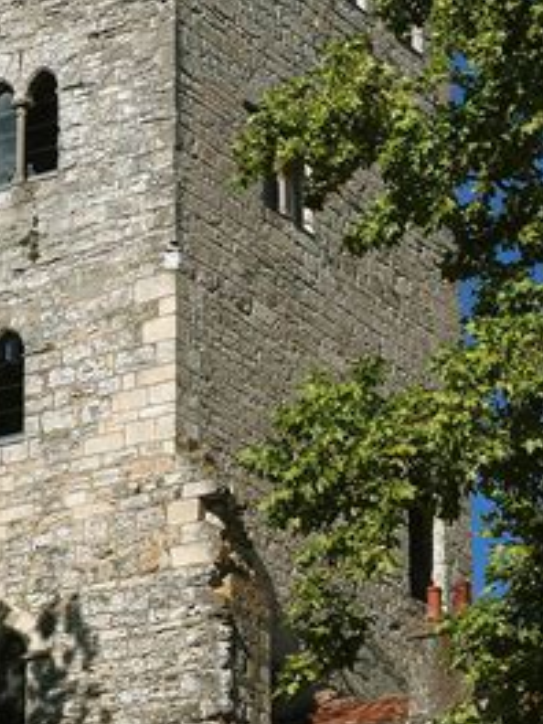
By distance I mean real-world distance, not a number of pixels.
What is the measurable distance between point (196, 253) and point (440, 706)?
19.3 feet

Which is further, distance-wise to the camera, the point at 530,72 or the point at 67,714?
the point at 67,714

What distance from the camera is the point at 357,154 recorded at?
1959 centimetres

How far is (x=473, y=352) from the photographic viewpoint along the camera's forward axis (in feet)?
58.4

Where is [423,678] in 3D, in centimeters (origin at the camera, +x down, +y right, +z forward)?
(314, 151, 2698)

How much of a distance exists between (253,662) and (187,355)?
11.3 feet

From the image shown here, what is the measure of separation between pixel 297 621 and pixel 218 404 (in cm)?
997

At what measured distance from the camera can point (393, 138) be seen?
19.2 m

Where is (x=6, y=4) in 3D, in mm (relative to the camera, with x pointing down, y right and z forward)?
(-4184, -3093, 31692)

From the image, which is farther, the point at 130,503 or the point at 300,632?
the point at 130,503

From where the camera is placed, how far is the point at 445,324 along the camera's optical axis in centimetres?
3480

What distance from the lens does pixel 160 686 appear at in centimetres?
2751

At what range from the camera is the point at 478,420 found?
17716 millimetres

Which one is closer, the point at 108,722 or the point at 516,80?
the point at 516,80

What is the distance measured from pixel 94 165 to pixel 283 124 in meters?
10.5

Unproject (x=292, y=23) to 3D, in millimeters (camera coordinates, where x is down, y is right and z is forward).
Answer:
(-4060, 246, 32599)

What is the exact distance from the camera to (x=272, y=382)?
1194 inches

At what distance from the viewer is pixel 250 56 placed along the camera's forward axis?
103 feet

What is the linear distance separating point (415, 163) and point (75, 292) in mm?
11107

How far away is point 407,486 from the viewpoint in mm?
18155

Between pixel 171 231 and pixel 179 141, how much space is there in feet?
3.65
